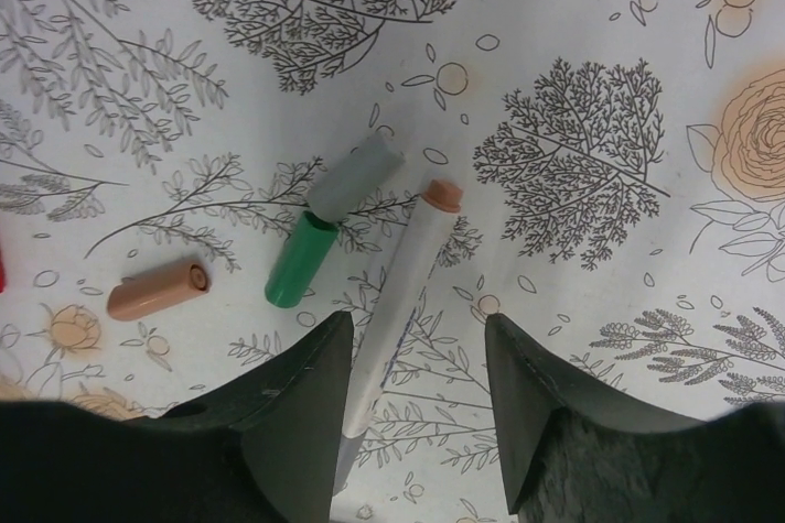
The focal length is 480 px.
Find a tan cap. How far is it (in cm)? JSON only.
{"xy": [157, 290], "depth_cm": 15.1}
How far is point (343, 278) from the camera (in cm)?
15.8
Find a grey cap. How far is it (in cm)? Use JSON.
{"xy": [355, 176], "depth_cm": 13.7}
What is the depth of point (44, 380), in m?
0.17
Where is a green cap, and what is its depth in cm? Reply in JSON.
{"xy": [302, 259], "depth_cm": 14.7}
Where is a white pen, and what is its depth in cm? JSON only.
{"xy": [407, 280], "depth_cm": 15.6}
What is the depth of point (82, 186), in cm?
15.0
